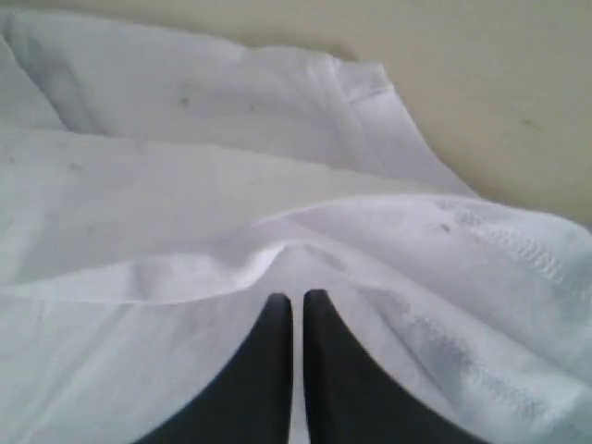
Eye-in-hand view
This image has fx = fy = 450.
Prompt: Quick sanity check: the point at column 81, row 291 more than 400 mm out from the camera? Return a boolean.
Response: False

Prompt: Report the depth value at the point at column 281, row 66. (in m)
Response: Roughly 0.184 m.

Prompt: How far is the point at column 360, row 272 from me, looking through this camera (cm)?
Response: Roughly 16.1 cm.

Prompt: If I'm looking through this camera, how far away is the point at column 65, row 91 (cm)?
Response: Roughly 20.5 cm.

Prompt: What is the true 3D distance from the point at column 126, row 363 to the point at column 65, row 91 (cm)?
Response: Roughly 12.1 cm.

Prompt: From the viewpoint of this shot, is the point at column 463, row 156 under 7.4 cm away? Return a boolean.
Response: False

